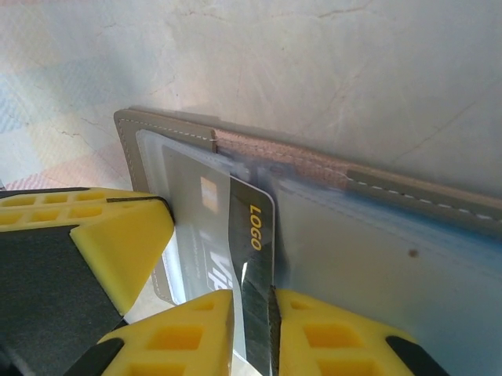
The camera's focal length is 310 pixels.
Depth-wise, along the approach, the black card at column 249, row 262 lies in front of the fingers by 1.3 cm.
